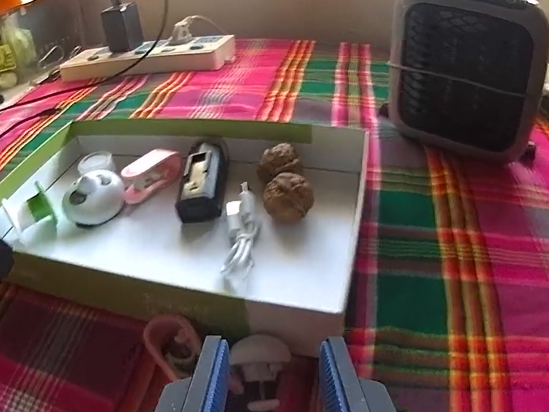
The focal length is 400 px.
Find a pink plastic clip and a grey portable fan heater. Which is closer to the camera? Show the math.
Pink plastic clip: at (155, 170), depth ~ 26.0 cm
Grey portable fan heater: at (470, 44), depth ~ 22.0 cm
Depths: 22.0 < 26.0
Closer: grey portable fan heater
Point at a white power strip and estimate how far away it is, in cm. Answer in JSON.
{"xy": [202, 53], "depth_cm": 43.6}
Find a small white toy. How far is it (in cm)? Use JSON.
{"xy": [260, 358], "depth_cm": 15.4}
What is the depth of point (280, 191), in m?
0.224
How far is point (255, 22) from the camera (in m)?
0.578
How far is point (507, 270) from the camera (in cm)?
20.0
